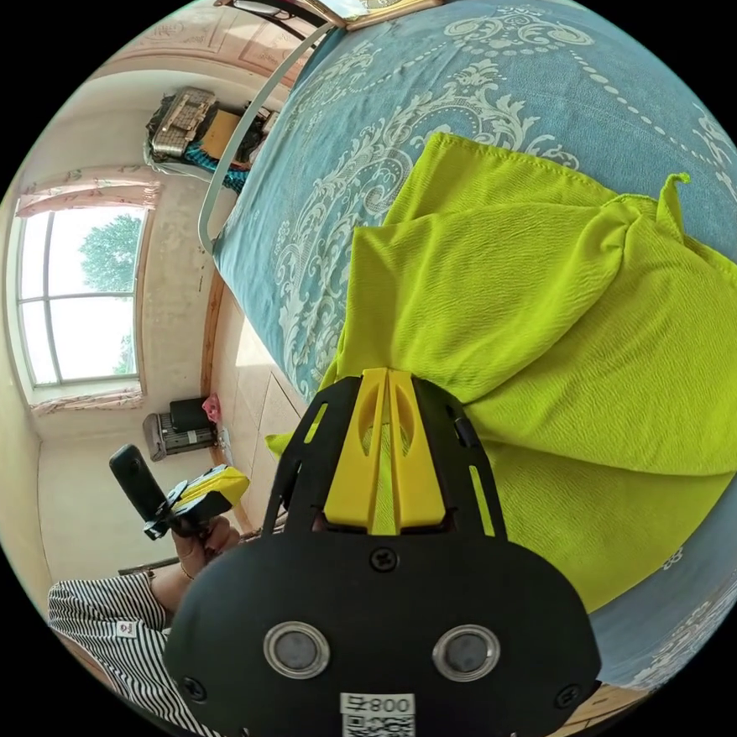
Compared with the spot at pixel (342, 236), the spot at pixel (274, 427) is farther from the lens by 1693mm.
As for the spot at pixel (504, 284) and the spot at pixel (579, 317), the farther away is the spot at pixel (504, 284).
Relative to the spot at pixel (415, 293), the spot at pixel (192, 298) is further back by 2689mm.
The spot at pixel (227, 271) sits 647mm from the camera.
The real-world distance between the spot at pixel (274, 427) and the spot at pixel (192, 298) is approximately 2519mm.
